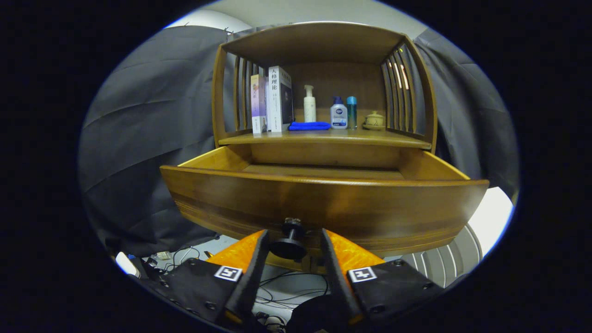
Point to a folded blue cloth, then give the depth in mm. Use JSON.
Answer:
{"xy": [309, 125], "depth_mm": 474}

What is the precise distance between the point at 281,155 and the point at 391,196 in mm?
398

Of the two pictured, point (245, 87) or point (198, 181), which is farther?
point (245, 87)

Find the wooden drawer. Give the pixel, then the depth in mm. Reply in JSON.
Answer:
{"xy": [323, 203], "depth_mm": 142}

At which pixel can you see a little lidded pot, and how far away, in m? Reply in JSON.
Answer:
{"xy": [374, 120], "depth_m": 0.471}

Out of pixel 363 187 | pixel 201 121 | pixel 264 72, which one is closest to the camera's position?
pixel 363 187

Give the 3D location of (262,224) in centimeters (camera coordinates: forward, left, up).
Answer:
(17.8, 4.8, -7.5)

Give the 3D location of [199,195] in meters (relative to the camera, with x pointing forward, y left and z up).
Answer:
(0.192, 0.153, -0.040)

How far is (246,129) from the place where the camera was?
48.9 centimetres

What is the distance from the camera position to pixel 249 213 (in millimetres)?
175

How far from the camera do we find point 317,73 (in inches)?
20.51

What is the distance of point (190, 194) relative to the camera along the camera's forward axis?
0.199m

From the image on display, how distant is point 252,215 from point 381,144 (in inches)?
10.84

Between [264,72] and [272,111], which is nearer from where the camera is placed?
[272,111]

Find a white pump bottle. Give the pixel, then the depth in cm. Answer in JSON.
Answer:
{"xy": [309, 104], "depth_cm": 49.6}

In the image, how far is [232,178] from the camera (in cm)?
15.6

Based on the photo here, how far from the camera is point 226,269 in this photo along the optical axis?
0.210 ft

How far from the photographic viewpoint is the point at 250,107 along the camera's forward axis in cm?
47.3

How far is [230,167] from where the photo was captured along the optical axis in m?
0.392

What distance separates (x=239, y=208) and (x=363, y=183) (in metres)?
0.147

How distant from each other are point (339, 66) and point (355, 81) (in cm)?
10.9

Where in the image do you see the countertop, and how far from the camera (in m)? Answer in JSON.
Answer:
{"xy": [407, 141], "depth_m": 0.262}
